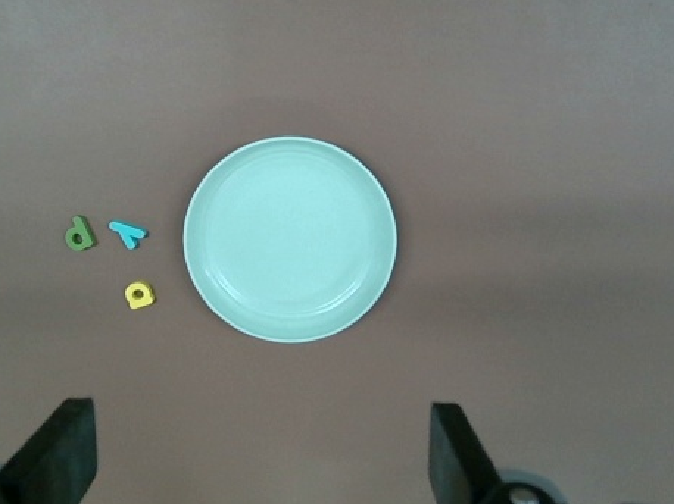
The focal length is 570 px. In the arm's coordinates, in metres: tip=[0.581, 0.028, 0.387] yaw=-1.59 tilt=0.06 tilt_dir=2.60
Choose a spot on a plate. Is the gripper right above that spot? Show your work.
Plate: pixel (290, 227)
Going straight down, the gripper lands at: (301, 203)
Offset right in the picture ≈ -0.011 m
Offset up in the picture ≈ -0.023 m
Picture right, in the arm's axes = (cos(yaw), sin(yaw)) = (cos(-1.59), sin(-1.59)) = (-0.019, -1.000)
Picture up, in the arm's axes = (-sin(yaw), cos(yaw)) = (1.000, -0.019)
Move = offset right × picture right + offset up × picture up = -0.011 × (-0.019, -1.000) + (-0.023) × (1.000, -0.019) = (-0.023, 0.011) m
Target = tip + move = (0.581, 0.028) + (-0.023, 0.011) = (0.558, 0.039) m
Distance to move = √((-0.023)² + 0.011²) = 0.025 m
Lined up (within 0.02 m)? 0.025 ≥ 0.02, so no
